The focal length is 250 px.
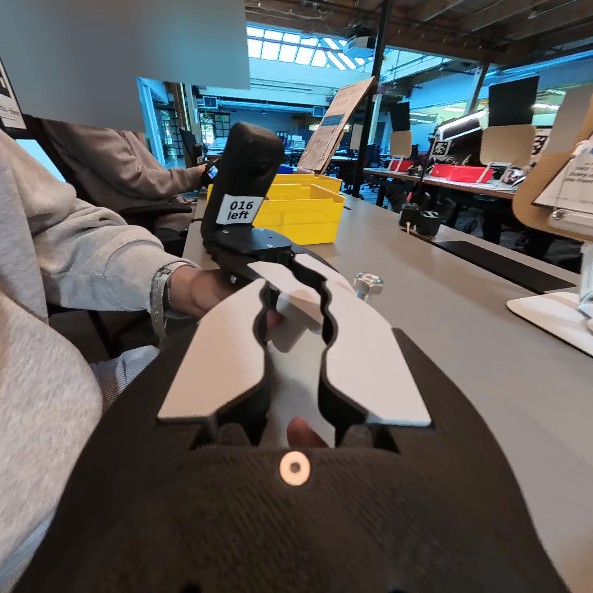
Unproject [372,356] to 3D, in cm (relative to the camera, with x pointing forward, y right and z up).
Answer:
(8.3, 2.5, -2.0)

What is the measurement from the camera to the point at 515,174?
185.1 cm

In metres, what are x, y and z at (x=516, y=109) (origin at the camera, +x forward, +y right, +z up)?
(1.470, 1.302, 1.107)

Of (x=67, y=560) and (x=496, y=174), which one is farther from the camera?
(x=496, y=174)

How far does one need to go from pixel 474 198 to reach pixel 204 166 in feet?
6.15

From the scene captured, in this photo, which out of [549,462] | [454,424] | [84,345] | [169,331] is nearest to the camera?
[454,424]

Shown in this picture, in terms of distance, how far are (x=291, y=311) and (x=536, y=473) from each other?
0.709ft

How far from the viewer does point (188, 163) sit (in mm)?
2136

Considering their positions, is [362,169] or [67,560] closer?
[67,560]

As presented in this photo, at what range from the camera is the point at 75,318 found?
1.36 metres

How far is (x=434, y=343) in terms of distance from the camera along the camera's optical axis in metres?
0.30

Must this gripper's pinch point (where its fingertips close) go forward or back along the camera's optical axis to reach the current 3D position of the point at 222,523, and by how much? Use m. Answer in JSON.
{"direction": "back", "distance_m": 0.103}

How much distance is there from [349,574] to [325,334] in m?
0.07

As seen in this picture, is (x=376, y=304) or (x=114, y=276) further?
(x=376, y=304)

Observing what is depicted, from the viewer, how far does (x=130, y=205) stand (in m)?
0.92

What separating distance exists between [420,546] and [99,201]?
1.16 m

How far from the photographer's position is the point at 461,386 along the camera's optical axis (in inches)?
9.75

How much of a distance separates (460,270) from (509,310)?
14.0 cm

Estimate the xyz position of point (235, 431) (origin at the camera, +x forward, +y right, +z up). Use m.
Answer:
(0.060, -0.015, -0.032)

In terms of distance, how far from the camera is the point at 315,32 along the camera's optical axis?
497.2cm

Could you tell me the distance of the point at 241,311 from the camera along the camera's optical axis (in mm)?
102

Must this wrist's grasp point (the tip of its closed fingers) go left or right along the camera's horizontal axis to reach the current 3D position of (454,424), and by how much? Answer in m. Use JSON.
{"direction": "right", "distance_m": 0.040}

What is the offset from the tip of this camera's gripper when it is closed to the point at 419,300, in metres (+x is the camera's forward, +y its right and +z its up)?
(0.243, 0.193, -0.013)

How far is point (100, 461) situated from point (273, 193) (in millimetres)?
699

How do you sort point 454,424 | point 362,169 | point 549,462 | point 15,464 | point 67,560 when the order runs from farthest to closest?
point 362,169 > point 549,462 > point 15,464 > point 454,424 > point 67,560

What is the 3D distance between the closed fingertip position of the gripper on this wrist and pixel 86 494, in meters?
0.12

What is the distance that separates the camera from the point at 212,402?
0.220ft
